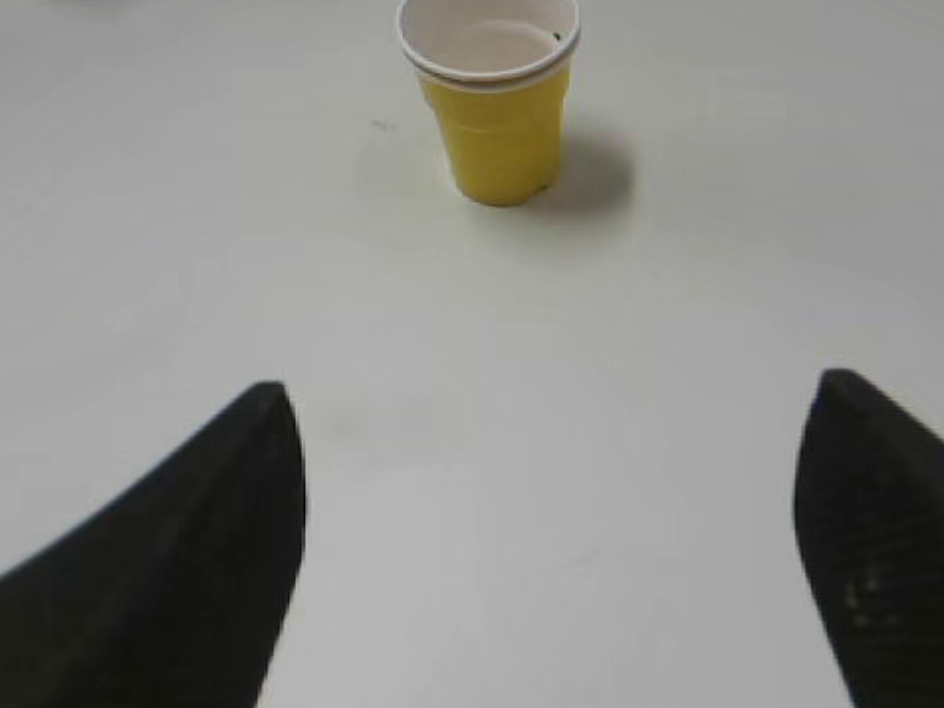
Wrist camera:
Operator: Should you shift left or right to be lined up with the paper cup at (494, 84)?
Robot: left
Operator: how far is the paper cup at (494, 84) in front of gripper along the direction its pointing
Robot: approximately 9.6 inches
